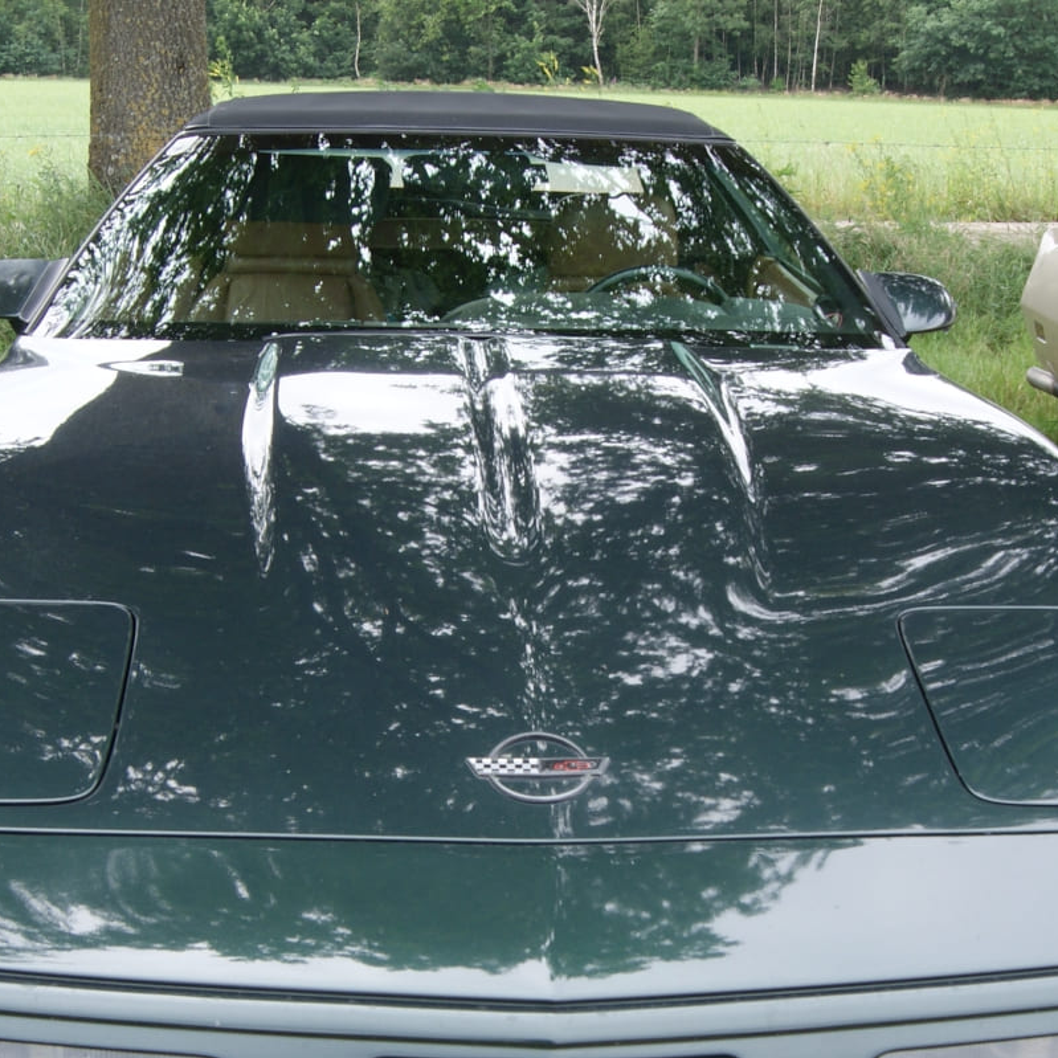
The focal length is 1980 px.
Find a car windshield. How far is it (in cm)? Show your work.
Position in the image: (452, 242)
Endpoints: (88, 242), (838, 261)
Span in pixels = sqrt((838 - 88)^2 + (261 - 242)^2) = 750 px
Real span ≈ 155.6 cm
Depth = focal length * real span / span in pixels = 1980 * 155.6 / 750 = 410.8 cm
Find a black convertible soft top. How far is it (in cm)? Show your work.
Position in the image: (453, 115)
Endpoints: (191, 119), (723, 135)
Span in pixels = sqrt((723 - 191)^2 + (135 - 119)^2) = 532 px
Real span ≈ 117.8 cm
Depth = focal length * real span / span in pixels = 1980 * 117.8 / 532 = 438.4 cm
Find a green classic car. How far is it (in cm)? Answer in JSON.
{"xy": [493, 726], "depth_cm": 255.6}
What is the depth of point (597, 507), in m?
3.007
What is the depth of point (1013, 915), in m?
2.382
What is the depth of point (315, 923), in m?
2.334
